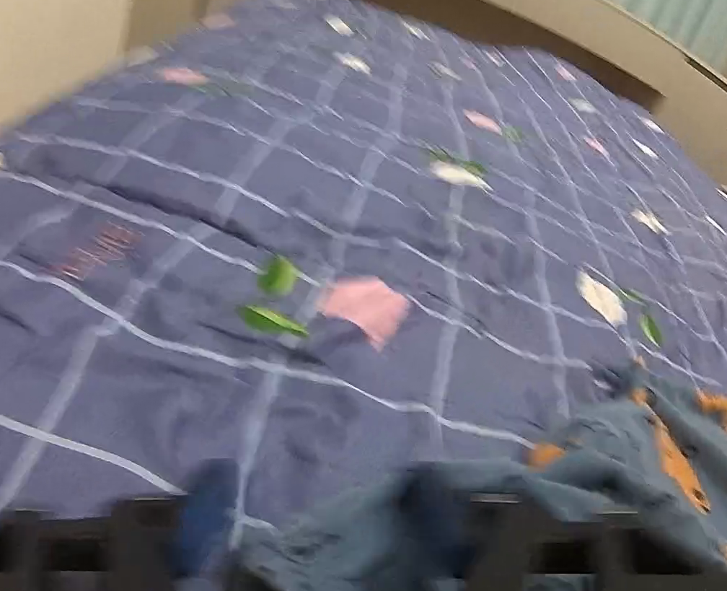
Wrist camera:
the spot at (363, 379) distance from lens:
20.7 cm
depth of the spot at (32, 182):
24.2 cm
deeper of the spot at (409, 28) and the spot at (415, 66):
the spot at (409, 28)
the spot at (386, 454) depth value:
18.1 cm
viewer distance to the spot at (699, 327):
39.3 cm
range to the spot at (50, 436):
13.8 cm
